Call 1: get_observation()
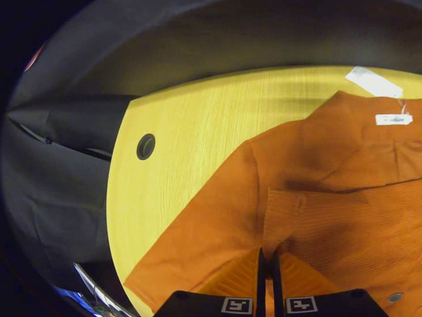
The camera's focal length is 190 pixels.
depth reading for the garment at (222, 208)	8.8 inches.
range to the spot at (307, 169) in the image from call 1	7.1 inches.
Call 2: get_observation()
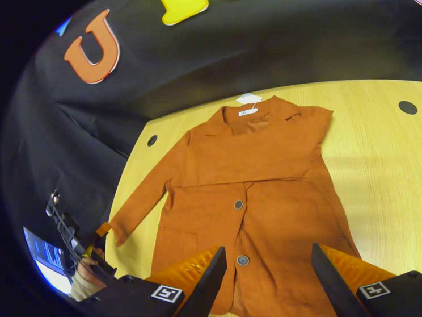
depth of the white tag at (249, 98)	21.5 inches.
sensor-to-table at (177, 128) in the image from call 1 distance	12.6 inches.
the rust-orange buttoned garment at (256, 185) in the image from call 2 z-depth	14.1 inches.
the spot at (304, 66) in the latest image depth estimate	15.3 inches.
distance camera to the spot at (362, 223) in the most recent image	8.3 inches.
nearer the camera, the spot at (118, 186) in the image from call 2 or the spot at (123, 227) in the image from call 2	The spot at (123, 227) in the image from call 2.
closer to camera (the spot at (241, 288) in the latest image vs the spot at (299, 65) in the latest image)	The spot at (241, 288) in the latest image.
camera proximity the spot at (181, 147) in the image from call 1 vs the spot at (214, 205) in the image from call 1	The spot at (214, 205) in the image from call 1.
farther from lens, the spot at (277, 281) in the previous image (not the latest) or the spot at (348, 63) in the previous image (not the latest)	The spot at (348, 63) in the previous image (not the latest).
